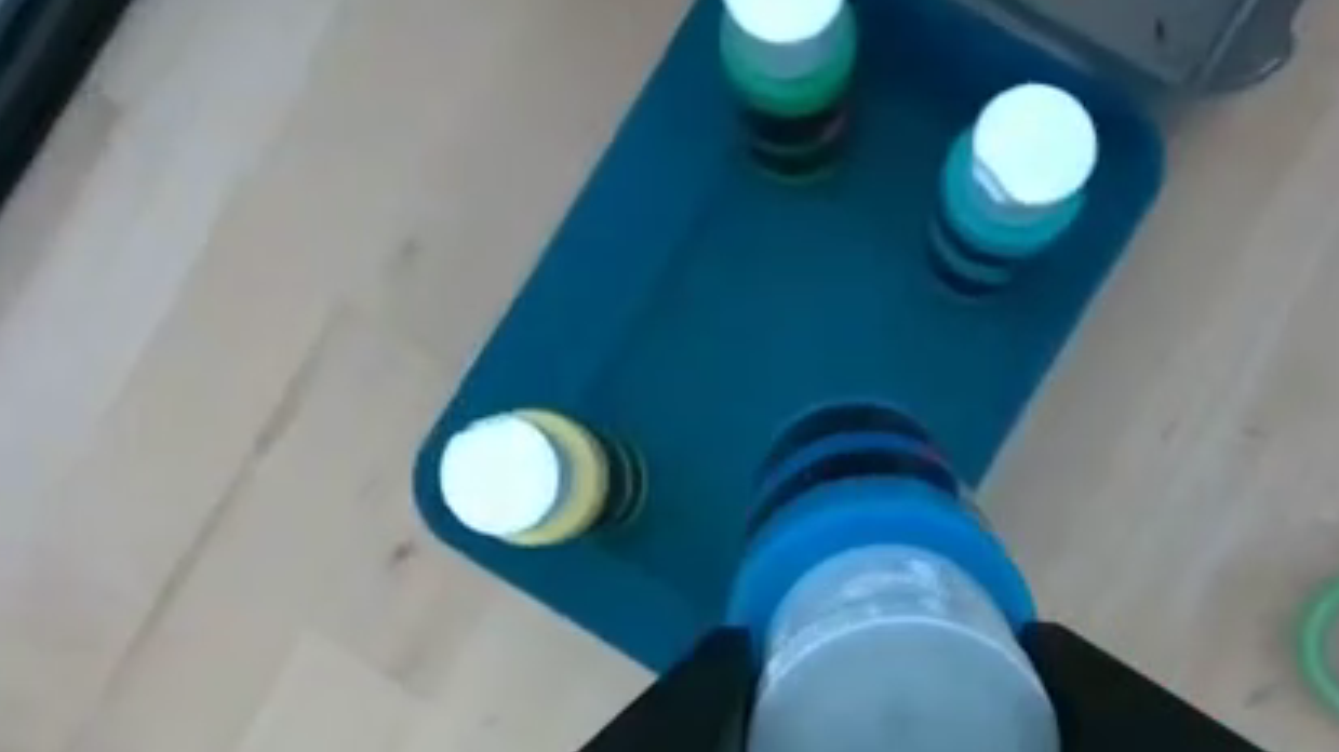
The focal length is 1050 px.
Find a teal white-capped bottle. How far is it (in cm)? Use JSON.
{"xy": [789, 27], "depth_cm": 23.1}
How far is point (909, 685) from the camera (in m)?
0.085
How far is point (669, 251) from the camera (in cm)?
32.9
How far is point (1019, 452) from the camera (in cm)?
32.5
